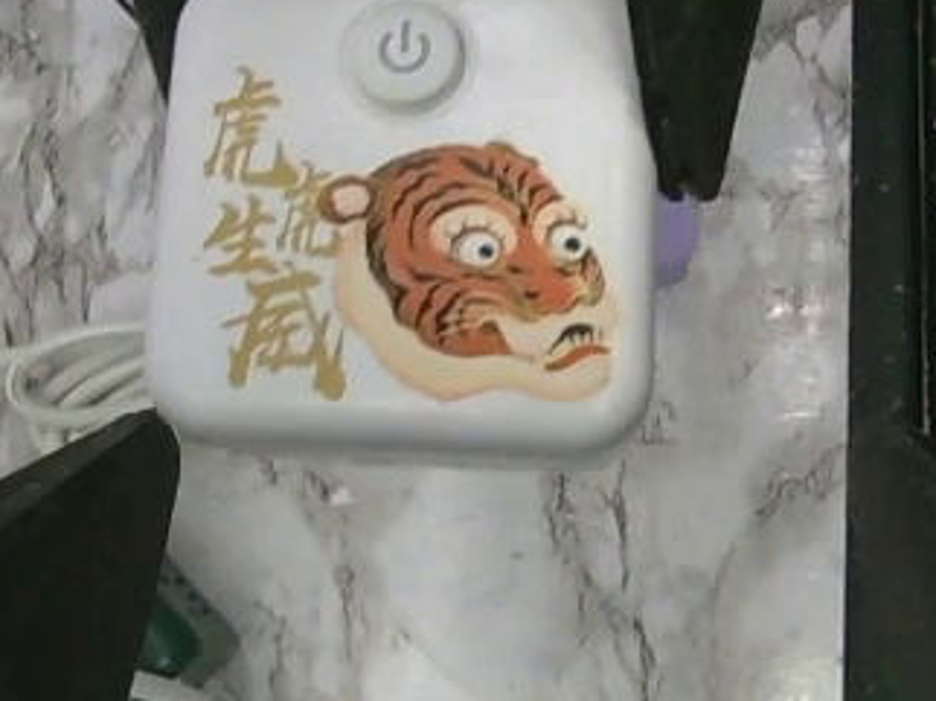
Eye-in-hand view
For the round button seen at x=402, y=50 versus the white cube socket seen at x=402, y=210 in the camera frame, the vertical direction is up.
As viewed by the camera, the gripper fingers sit, relative to the white cube socket seen at x=402, y=210, on the right.
In the image, the sideways direction toward the round button seen at x=402, y=50 for the gripper is left.
